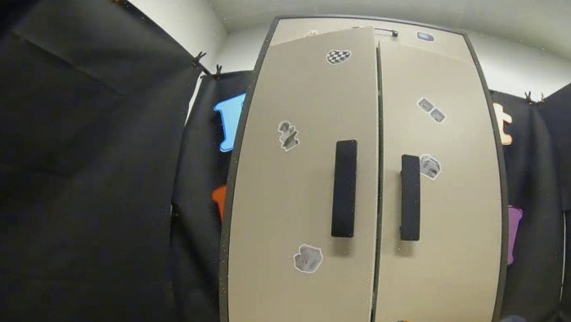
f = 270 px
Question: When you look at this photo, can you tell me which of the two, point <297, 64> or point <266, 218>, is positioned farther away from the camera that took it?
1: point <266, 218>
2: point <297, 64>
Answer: 2

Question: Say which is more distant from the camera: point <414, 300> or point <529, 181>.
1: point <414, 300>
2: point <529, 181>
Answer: 2

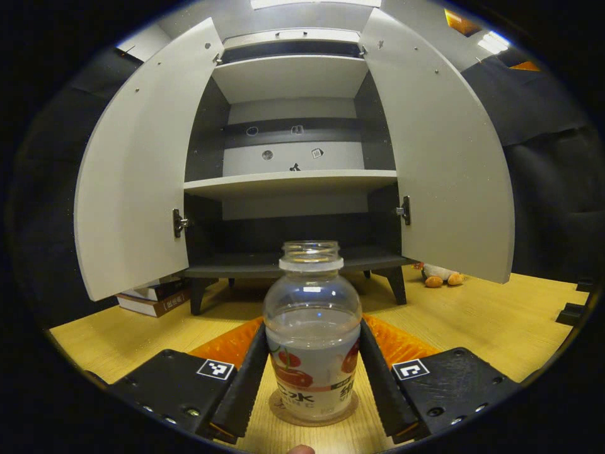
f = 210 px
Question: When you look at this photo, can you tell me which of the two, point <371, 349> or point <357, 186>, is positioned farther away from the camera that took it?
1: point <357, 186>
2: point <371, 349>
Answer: 1

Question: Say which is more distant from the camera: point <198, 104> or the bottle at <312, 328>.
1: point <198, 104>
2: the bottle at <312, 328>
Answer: 1

